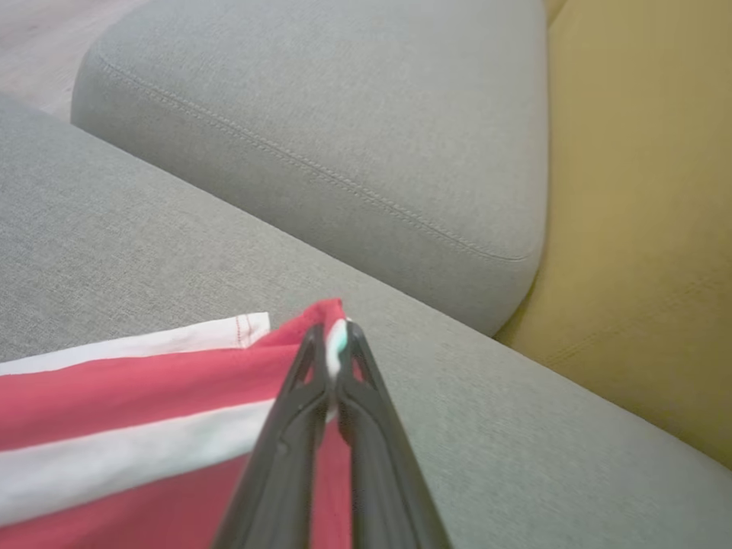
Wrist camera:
Prompt: Which is closer: the spot at pixel (457,497), the spot at pixel (380,254)?
Response: the spot at pixel (457,497)

Prompt: I want the one farther from the camera, the spot at pixel (353,125) or the spot at pixel (457,64).
Response: the spot at pixel (457,64)

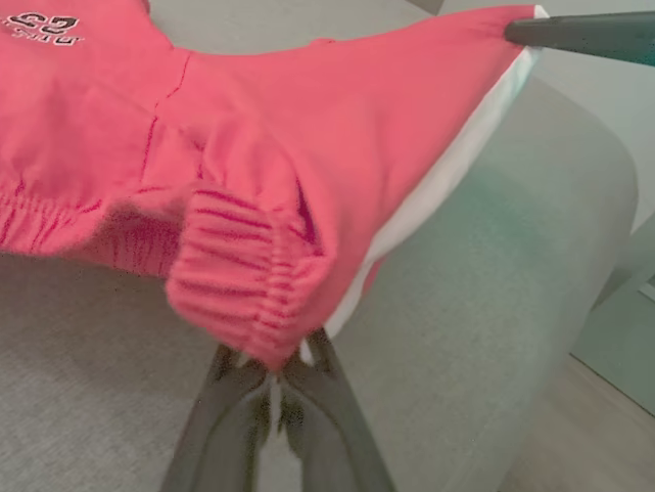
Prompt: Which is closer: the spot at pixel (58,360), the spot at pixel (647,482)?
Response: the spot at pixel (58,360)

Prompt: I want the one farther from the camera, the spot at pixel (29,325) or the spot at pixel (467,362).
Response: the spot at pixel (467,362)

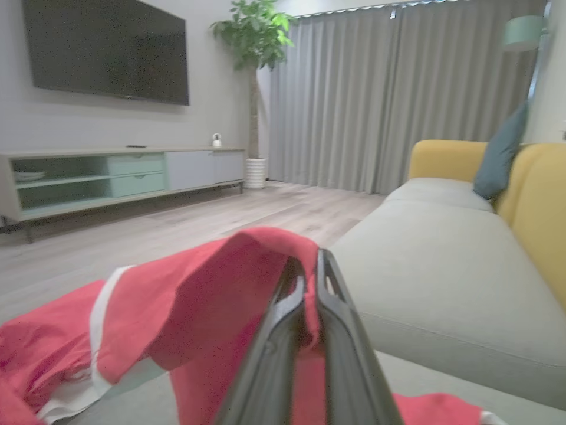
Prompt: Which is closer: the spot at pixel (73,310), the spot at pixel (104,116)?
Response: the spot at pixel (73,310)

Prompt: I want the one farther from the camera, the spot at pixel (471,176) or the spot at pixel (436,19).
Response: the spot at pixel (436,19)

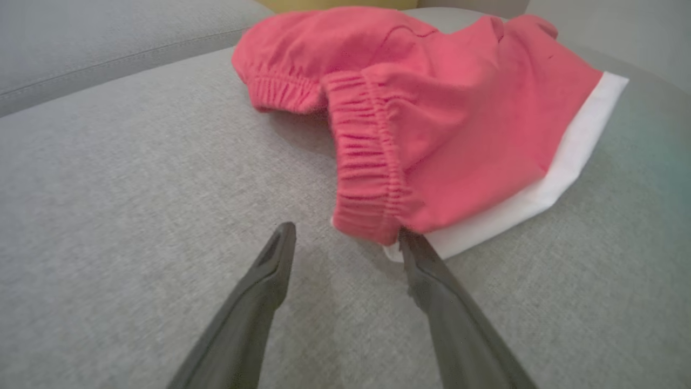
Prompt: Which is closer: the spot at pixel (375,222), the spot at pixel (322,37)?
Response: the spot at pixel (375,222)

Prompt: I want the one farther from the camera, the spot at pixel (313,261) or the spot at pixel (250,22).
Response: the spot at pixel (250,22)

